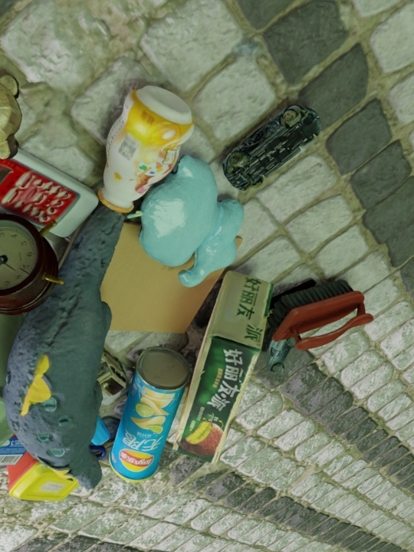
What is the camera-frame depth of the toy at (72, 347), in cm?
70.9
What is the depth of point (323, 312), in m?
0.88
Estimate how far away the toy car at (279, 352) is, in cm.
96.5
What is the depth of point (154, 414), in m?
0.90
